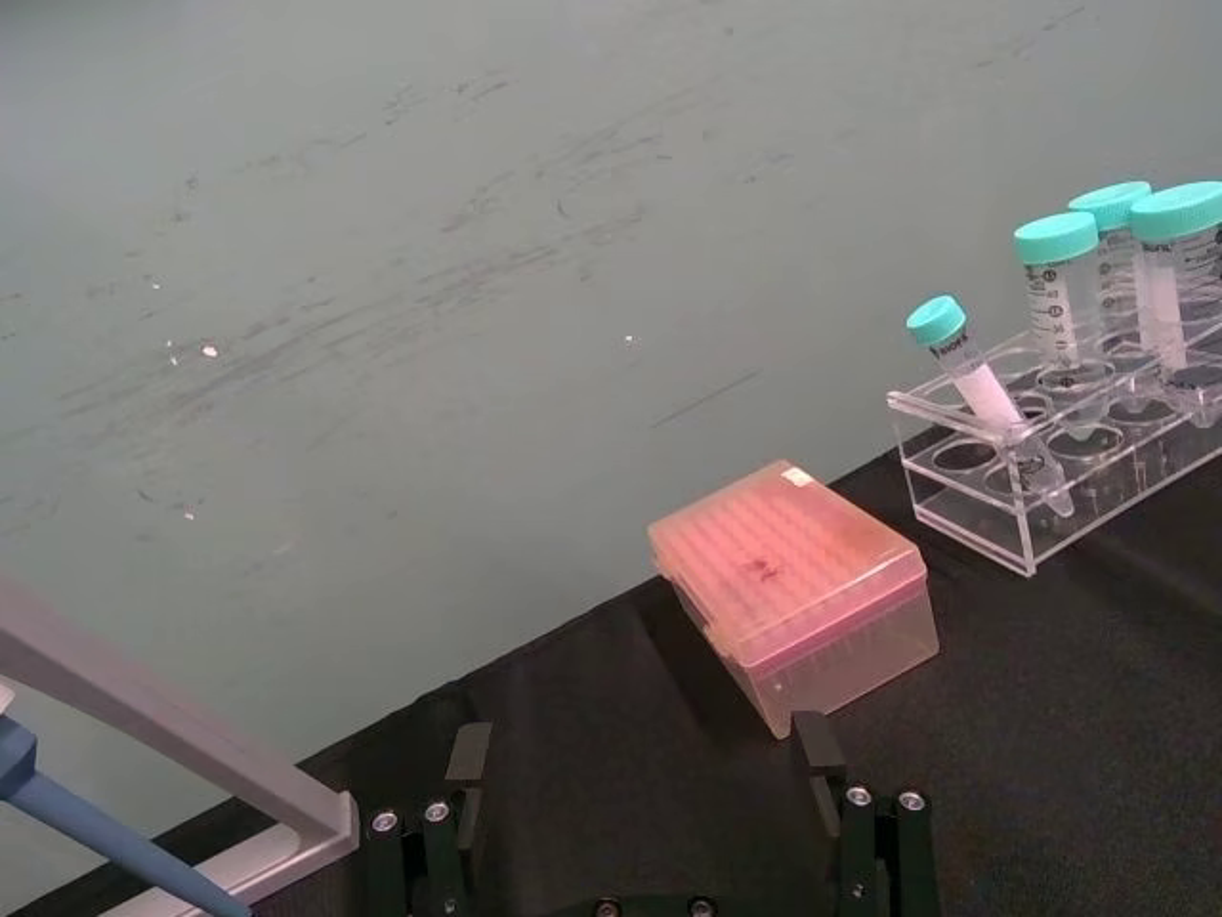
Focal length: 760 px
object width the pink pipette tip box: 3.5 in
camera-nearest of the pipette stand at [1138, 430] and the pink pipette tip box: the pink pipette tip box
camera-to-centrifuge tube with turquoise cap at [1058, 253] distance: 13.5 in
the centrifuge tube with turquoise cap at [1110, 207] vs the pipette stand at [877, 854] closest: the pipette stand
